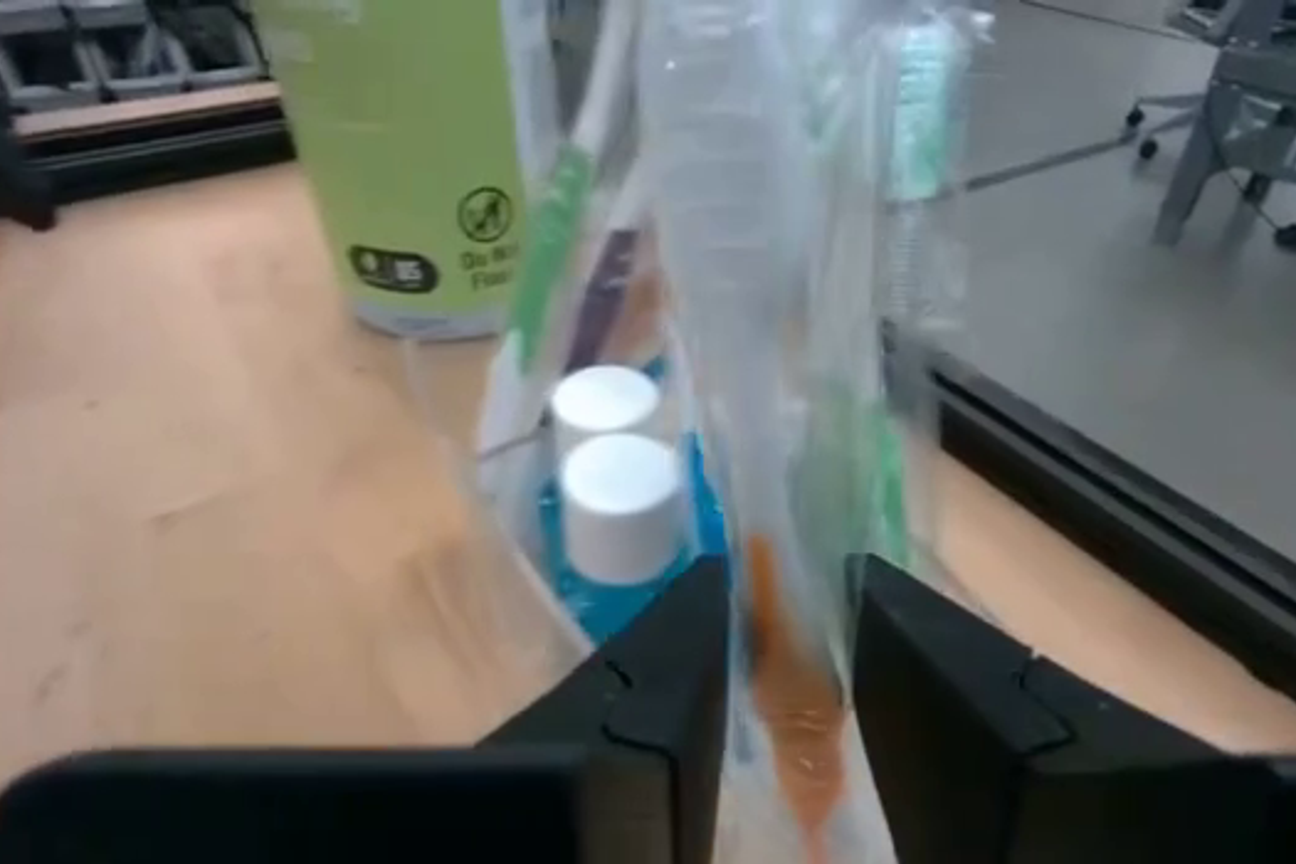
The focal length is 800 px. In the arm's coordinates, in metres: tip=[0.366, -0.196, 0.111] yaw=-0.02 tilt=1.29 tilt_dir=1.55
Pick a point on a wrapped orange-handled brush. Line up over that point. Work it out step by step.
Wrapped orange-handled brush: at (783, 655)
Going straight down, the gripper lands at: (782, 609)
Error right in the image: about 0.000 m
Error up in the image: about -0.003 m
Image right, in the arm's axes = (cos(yaw), sin(yaw)) = (cos(-0.02), sin(-0.02)) = (1.000, -0.020)
Image up, in the arm's axes = (-sin(yaw), cos(yaw)) = (0.020, 1.000)
Move = error right * image right + error up * image up = 0.000 * (1.000, -0.020) + (-0.003) * (0.020, 1.000) = (0.000, -0.003) m
Goal = tip + move = (0.366, -0.196) + (0.000, -0.003) = (0.366, -0.199) m
Distance to move = sqrt(0.000^2 + (-0.003)^2) = 0.003 m
Lined up already (within 0.02 m)? 0.003 < 0.02, so yes
